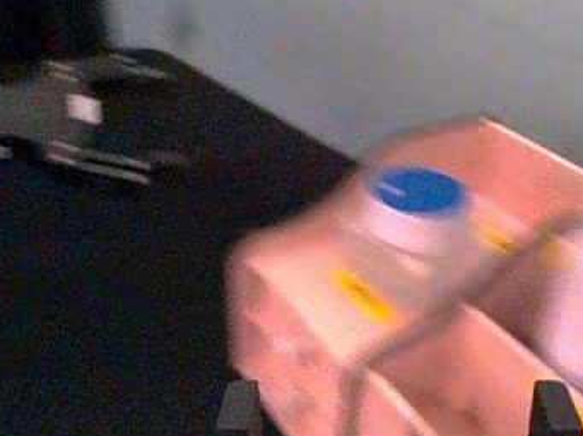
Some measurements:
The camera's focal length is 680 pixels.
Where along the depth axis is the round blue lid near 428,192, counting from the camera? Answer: Somewhere near 338 mm.
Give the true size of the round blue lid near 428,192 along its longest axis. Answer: Roughly 46 mm.
